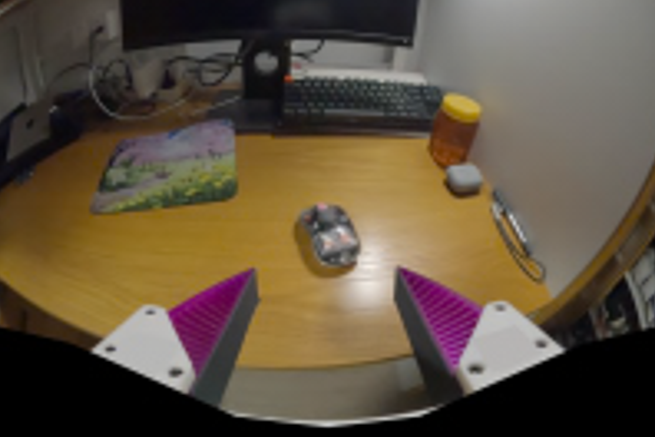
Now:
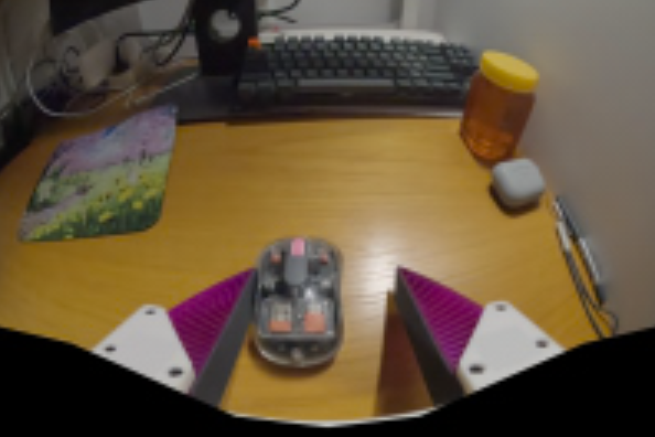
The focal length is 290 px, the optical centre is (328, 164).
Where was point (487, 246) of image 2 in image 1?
[441, 213]
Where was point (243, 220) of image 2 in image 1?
[294, 193]
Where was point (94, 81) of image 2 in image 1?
[146, 92]
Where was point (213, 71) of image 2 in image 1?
[253, 95]
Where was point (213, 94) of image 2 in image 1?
[257, 114]
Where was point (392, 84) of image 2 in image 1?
[383, 115]
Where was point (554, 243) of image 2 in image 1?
[488, 216]
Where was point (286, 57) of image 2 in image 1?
[313, 92]
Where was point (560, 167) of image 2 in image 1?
[496, 169]
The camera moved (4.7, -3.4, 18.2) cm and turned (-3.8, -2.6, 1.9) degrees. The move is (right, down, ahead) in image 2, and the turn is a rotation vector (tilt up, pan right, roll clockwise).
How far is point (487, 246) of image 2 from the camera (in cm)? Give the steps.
In image 1: (441, 213)
Lens distortion: too large to triangulate
Estimated depth ~ 22.7 cm
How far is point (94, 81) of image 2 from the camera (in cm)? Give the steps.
In image 1: (146, 92)
Lens distortion: too large to triangulate
Estimated depth ~ 41.4 cm
